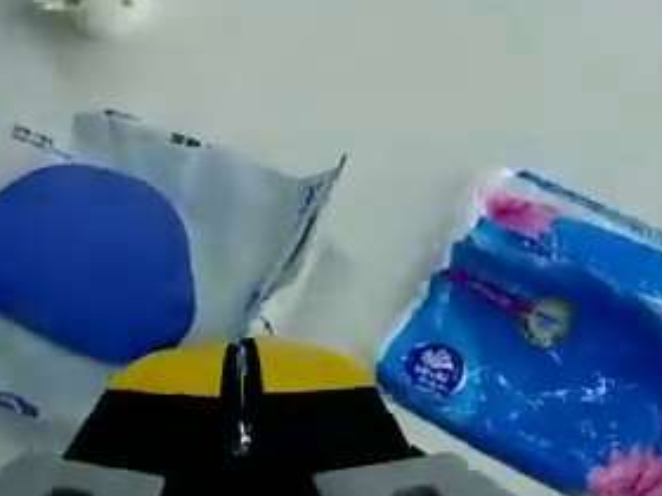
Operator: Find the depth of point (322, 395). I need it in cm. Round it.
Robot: 9 cm.
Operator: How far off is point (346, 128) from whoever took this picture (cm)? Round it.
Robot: 22 cm.
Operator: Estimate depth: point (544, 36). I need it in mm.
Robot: 246 mm.
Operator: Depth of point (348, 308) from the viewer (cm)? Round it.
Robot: 19 cm.
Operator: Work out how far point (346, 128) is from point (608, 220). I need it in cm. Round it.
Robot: 13 cm.
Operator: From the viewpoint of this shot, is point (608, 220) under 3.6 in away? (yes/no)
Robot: No.
